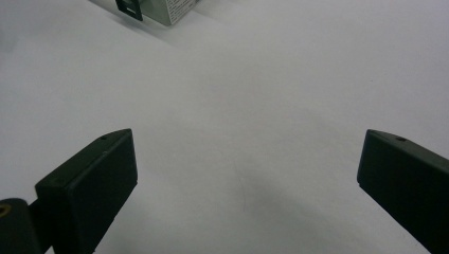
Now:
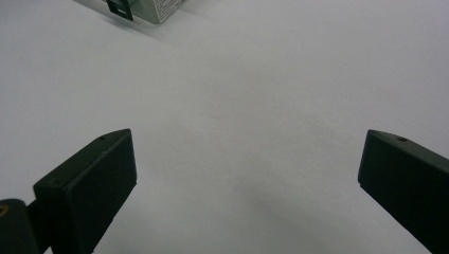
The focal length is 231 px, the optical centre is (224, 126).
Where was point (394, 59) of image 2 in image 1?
[422, 75]
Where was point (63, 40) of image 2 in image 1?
[67, 39]
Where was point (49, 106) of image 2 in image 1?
[51, 111]
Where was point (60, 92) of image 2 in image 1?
[64, 96]
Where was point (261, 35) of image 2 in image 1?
[279, 42]
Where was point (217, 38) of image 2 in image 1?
[232, 44]
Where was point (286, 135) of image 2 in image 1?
[305, 155]
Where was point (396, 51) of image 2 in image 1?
[425, 66]
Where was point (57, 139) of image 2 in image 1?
[59, 148]
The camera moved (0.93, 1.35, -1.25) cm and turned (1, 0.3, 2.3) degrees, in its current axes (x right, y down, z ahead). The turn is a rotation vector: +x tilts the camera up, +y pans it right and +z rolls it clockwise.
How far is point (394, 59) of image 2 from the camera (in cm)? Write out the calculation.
Match in image 1: (422, 75)
Lens distortion: small
With the camera's turn undone = (422, 75) rotated by (-1, -0.3, -2.3) degrees = (417, 72)
Shift in x = 417 - 394 = 23 px
Pixels from centre = 417 - 224 = 193 px
Depth = (focal length · move right - pixels from centre · move ahead) / shift = (231 · 0.93 - 193 · (-1.25)) / 23 = (214.83 - (-241.25)) / 23 = 456.08 / 23 = 19.8 cm
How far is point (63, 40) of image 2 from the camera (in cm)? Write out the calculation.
Match in image 1: (67, 39)
Lens distortion: small
With the camera's turn undone = (67, 39) rotated by (-1, -0.3, -2.3) degrees = (63, 50)
Shift in y = 50 - 40 = 10 px
Pixels from centre = 50 - 126 = -76 px
Depth = (focal length · move down - pixels from centre · move ahead) / shift = (231 · 1.35 - (-76) · (-1.25)) / 10 = (311.85 - 95) / 10 = 216.85 / 10 = 21.7 cm
